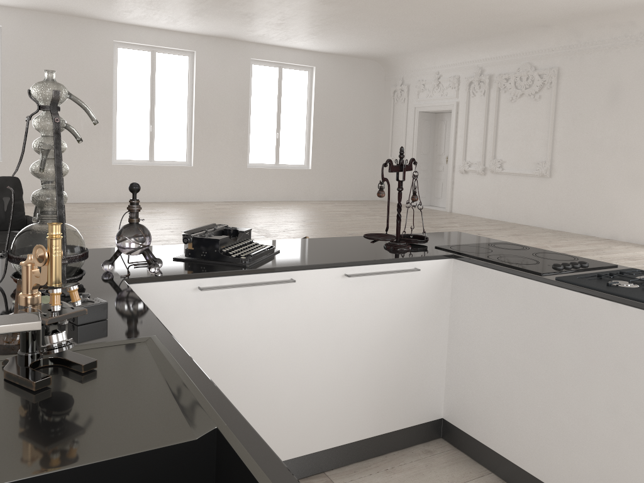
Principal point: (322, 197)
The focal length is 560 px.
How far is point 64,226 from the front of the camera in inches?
64.7

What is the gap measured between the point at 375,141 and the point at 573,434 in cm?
1359

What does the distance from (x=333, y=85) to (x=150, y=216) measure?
6542 mm

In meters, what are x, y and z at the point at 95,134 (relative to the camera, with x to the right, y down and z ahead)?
(-4.79, -1.33, 11.77)

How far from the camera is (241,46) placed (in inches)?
519

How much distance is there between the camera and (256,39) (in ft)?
42.2

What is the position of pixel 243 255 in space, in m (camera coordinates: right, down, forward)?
(-0.31, 0.23, 2.17)

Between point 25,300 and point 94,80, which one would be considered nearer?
point 25,300

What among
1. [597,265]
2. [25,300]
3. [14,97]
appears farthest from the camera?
[14,97]

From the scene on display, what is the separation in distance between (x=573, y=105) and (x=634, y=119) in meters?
1.22

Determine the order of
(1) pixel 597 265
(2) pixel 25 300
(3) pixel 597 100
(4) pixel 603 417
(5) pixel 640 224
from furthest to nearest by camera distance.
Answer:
(3) pixel 597 100 → (5) pixel 640 224 → (1) pixel 597 265 → (4) pixel 603 417 → (2) pixel 25 300

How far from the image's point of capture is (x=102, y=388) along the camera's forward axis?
3.35 ft

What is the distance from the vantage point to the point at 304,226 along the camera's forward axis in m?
9.69

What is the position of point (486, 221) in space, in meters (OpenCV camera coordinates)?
(3.42, 0.51, 11.56)

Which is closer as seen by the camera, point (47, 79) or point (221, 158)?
point (47, 79)

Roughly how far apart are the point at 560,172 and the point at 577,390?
9398 millimetres

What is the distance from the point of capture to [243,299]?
205 centimetres

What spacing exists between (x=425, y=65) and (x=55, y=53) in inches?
331

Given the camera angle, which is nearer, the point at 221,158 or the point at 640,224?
the point at 640,224

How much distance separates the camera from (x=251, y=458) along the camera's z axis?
80cm

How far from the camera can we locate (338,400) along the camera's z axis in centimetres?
231

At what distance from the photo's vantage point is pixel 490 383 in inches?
93.3

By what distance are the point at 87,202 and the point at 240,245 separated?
10597 mm
